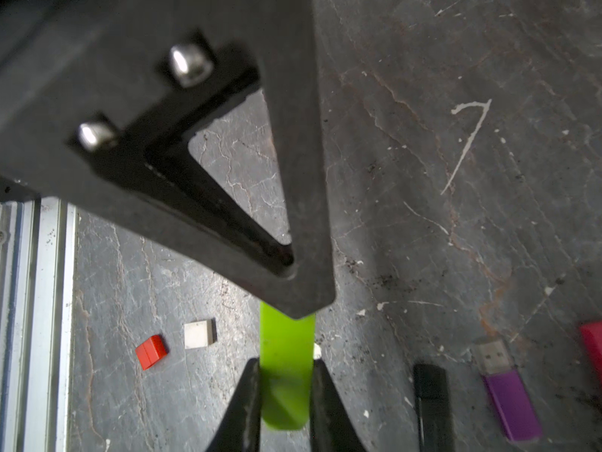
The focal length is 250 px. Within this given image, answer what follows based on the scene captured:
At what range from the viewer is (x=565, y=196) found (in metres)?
0.16

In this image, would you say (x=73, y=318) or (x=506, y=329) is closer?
(x=506, y=329)

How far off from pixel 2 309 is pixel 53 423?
0.11 metres

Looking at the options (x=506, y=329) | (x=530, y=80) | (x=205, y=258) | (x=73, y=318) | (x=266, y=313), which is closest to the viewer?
(x=205, y=258)

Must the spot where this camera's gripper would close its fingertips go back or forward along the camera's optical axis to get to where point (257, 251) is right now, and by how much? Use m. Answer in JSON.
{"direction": "back", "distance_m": 0.026}

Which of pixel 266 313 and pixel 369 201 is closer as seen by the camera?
pixel 266 313

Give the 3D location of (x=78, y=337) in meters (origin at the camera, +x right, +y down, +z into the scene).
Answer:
(-0.180, 0.084, 0.195)

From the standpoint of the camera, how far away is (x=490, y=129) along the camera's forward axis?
6.90 inches

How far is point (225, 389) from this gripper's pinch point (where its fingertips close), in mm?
105

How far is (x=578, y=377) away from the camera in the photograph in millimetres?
146

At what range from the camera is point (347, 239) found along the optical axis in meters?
0.18

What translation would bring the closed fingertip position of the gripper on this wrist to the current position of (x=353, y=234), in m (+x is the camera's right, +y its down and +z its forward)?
(0.040, -0.045, 0.082)

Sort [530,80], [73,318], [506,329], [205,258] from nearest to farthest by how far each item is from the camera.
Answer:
[205,258], [506,329], [530,80], [73,318]

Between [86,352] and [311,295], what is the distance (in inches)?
8.76

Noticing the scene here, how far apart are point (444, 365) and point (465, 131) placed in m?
0.14

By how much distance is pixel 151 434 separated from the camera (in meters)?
0.17

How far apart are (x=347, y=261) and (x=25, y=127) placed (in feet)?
0.52

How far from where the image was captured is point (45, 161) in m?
0.05

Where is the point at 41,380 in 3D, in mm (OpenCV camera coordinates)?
(-210, 116, 194)

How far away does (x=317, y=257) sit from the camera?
0.219ft

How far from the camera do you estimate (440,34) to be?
0.631 feet

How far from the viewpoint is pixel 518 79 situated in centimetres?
17.8

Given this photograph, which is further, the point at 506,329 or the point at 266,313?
the point at 506,329

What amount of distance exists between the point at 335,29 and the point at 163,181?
20.8 cm

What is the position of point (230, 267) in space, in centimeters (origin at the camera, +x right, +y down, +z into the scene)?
(-1.9, 1.0, 6.6)

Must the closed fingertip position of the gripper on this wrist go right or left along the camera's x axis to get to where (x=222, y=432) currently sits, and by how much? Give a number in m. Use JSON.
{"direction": "left", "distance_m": 0.017}

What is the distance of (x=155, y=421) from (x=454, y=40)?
0.33 metres
